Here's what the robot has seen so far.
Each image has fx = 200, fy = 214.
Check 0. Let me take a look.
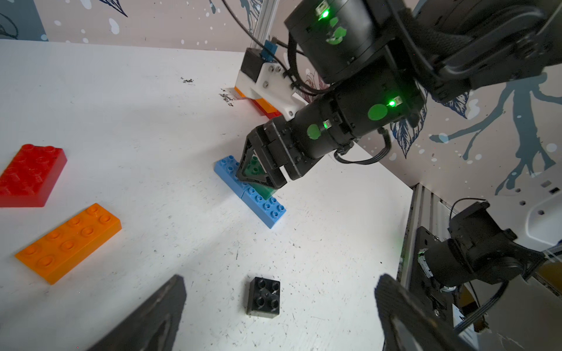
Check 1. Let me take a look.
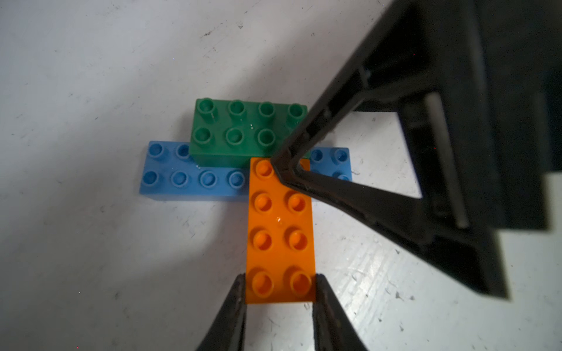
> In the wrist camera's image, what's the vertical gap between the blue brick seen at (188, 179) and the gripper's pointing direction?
3.5 centimetres up.
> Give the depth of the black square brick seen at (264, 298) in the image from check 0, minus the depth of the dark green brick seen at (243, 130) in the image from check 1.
10.7 centimetres.
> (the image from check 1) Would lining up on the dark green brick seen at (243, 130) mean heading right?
No.
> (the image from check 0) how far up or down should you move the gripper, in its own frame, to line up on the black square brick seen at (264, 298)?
12.1 centimetres down.
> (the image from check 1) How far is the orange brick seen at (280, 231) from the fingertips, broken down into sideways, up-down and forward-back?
0.0 centimetres right, then 2.4 centimetres up, then 0.7 centimetres forward.
